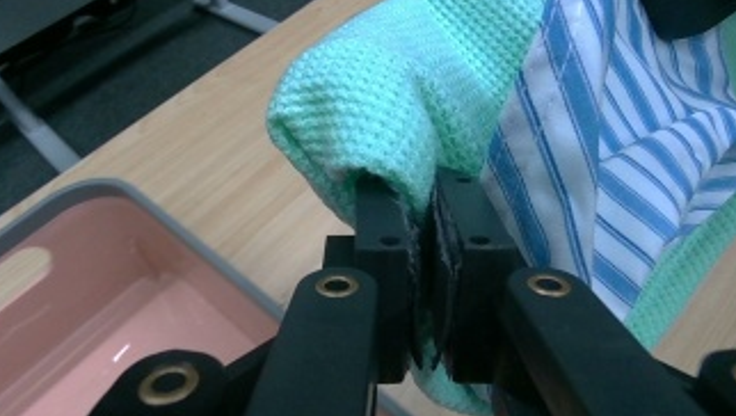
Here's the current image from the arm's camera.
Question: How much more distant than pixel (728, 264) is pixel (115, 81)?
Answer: 1381 mm

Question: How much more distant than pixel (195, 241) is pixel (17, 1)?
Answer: 1130 mm

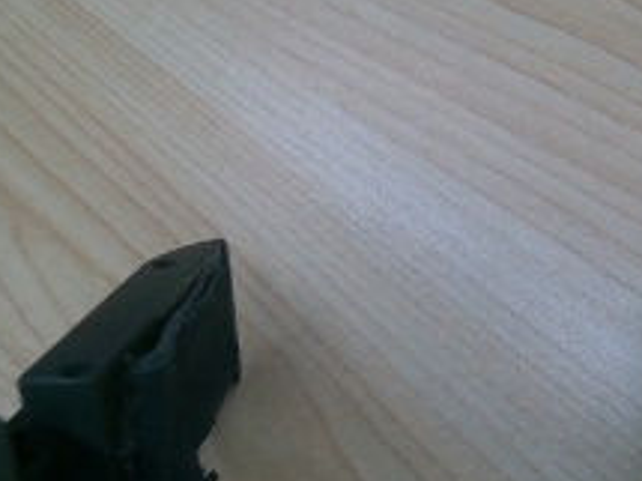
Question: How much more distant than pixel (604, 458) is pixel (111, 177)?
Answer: 36 mm

